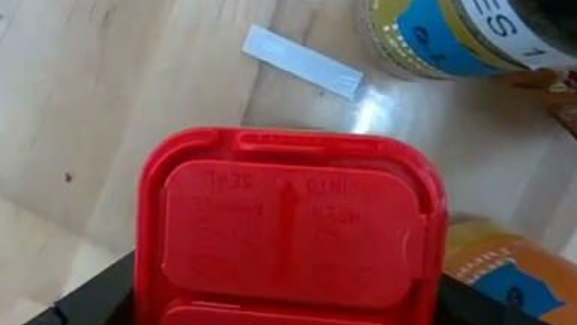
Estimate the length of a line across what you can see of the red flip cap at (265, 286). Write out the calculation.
True span: about 4.6 cm
Endpoints: (134, 285), (437, 288)
Span in pixels = sqrt((437 - 134)^2 + (288 - 285)^2) = 303 px
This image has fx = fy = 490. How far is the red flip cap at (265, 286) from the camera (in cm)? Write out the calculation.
Depth = focal length * true span / span in pixels = 490 * 4.6 / 303 = 7.4 cm
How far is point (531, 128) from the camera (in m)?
0.156
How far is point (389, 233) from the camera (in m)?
0.070
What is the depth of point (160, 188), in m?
0.074
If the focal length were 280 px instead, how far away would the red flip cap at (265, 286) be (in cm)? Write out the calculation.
Depth = focal length * true span / span in pixels = 280 * 4.6 / 303 = 4.3 cm
